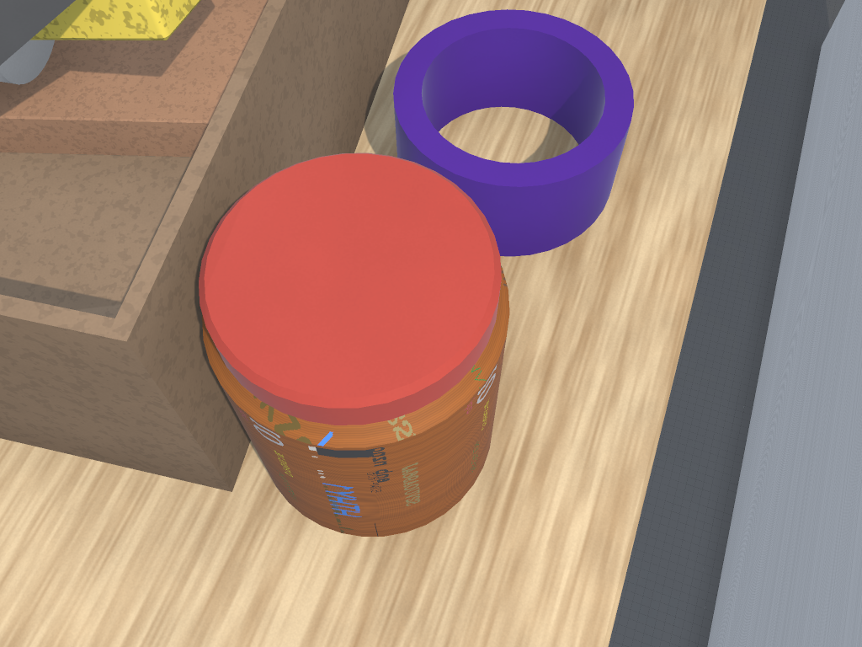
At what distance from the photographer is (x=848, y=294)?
943 millimetres

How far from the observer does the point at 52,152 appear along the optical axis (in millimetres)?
385

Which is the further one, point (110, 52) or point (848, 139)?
point (848, 139)

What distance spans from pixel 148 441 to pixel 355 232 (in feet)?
0.360

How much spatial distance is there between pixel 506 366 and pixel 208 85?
18.6 cm

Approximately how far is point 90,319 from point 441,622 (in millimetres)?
158

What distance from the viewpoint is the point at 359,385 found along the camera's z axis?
20.4 cm

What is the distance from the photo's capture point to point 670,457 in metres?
1.199

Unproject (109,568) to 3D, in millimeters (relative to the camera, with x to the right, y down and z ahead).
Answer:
(-115, 88, 296)

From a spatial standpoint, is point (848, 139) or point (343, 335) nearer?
point (343, 335)

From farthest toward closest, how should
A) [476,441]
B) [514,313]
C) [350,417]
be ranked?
[514,313]
[476,441]
[350,417]

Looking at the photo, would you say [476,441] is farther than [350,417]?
Yes

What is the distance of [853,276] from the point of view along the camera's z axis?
948mm

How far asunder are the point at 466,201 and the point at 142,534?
17.5 centimetres

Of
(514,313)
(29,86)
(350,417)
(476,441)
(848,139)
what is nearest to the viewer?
(350,417)

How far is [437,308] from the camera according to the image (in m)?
0.215

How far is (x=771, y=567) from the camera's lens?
913 mm

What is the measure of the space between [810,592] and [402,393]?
0.717 m

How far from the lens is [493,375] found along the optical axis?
235mm

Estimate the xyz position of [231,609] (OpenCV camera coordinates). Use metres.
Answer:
(-0.070, 0.100, 0.289)

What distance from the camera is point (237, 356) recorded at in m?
0.209

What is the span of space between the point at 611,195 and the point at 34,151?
26.8 cm

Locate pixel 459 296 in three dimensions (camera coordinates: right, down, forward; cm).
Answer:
(0.7, -0.7, 21.7)
